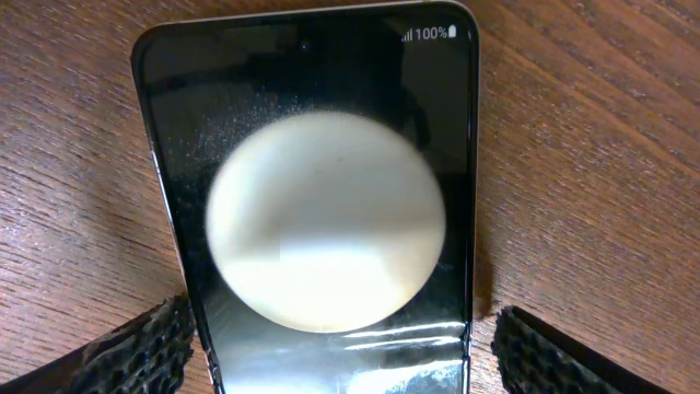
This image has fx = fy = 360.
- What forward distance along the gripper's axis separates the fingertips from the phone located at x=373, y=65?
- 0.9 centimeters in the pointing direction.
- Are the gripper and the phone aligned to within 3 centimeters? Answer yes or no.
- no
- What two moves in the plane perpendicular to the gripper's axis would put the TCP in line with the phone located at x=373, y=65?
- Shift 0.6 centimeters right and 6.4 centimeters up.
